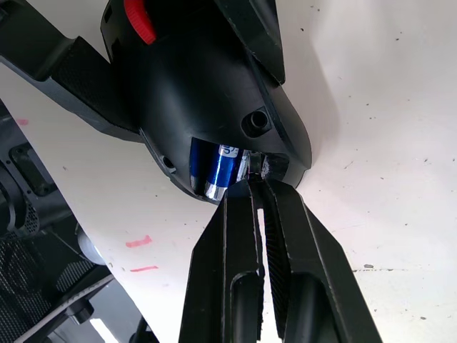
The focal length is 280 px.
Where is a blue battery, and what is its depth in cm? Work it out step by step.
Location: (223, 171)
Edge pixels: (210, 169), (235, 176)
Span in the image = sqrt((235 - 210)**2 + (176 - 169)**2) = 26 px
Real span ~ 1.1 cm
Depth = focal length * real span / span in the image = 280 * 1.1 / 26 = 11.8 cm
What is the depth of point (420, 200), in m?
0.113
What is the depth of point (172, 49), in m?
0.091
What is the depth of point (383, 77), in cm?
10.0
